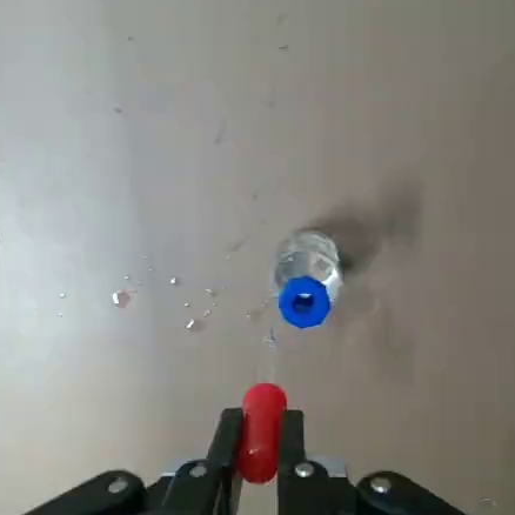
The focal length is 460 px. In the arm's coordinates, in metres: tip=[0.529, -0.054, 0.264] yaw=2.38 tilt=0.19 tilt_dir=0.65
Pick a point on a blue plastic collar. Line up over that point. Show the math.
Blue plastic collar: at (308, 281)
Spot straight below the gripper: (284, 280)
Gap right in the picture ≈ 0.016 m
Gap up in the picture ≈ 0.000 m
Picture right, in the arm's axes = (cos(yaw), sin(yaw)) = (cos(2.38), sin(2.38)) = (-0.724, 0.690)
Picture up, in the arm's axes = (-sin(yaw), cos(yaw)) = (-0.690, -0.724)
Move = gap right × picture right + gap up × picture up = 0.016 × (-0.724, 0.690) + 0.000 × (-0.690, -0.724) = (-0.012, 0.011) m
New position = tip + move = (0.529, -0.054) + (-0.012, 0.011) = (0.517, -0.043) m
Length of the move = √((-0.012)² + 0.011²) = 0.016 m
Lined up before the move (within 0.02 m)? 0.016 < 0.02, so yes
